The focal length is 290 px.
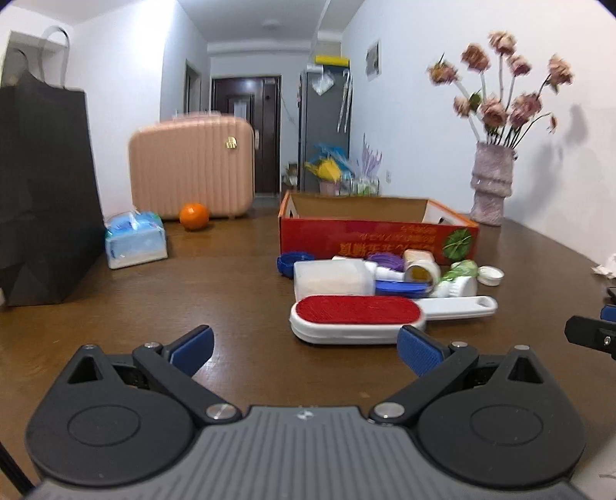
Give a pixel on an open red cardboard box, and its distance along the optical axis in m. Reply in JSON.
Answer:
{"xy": [377, 239], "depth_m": 0.413}

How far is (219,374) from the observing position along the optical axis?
215 mm

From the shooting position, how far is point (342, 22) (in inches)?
102.33

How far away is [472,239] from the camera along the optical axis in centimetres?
41.7

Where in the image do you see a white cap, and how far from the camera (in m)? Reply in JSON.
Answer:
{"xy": [491, 275], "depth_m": 0.366}

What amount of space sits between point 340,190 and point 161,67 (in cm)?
215.4

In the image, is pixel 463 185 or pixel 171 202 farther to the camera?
pixel 463 185

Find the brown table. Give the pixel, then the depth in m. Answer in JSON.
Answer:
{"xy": [231, 277], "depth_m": 0.378}

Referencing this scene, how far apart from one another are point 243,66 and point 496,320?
504.2cm

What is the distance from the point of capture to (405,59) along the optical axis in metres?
1.493

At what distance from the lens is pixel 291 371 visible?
224mm

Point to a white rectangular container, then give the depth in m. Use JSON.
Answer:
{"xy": [331, 277], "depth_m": 0.304}

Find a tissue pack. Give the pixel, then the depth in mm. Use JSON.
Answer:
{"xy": [135, 240], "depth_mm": 392}

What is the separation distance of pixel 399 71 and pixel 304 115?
4.787 feet

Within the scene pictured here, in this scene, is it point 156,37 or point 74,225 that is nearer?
point 74,225

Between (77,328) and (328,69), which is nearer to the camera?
(77,328)

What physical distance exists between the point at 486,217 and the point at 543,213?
9.21 inches

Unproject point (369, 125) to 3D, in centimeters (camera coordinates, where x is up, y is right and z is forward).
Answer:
(118.4, 55.9, 235.9)

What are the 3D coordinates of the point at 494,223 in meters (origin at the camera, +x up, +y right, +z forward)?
(0.097, 0.545, 0.705)

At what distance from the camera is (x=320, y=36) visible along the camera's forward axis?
299.1 centimetres

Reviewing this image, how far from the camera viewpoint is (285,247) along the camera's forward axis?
413 millimetres

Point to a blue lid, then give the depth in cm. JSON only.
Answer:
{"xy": [400, 289], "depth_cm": 29.5}

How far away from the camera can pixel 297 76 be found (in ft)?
13.449
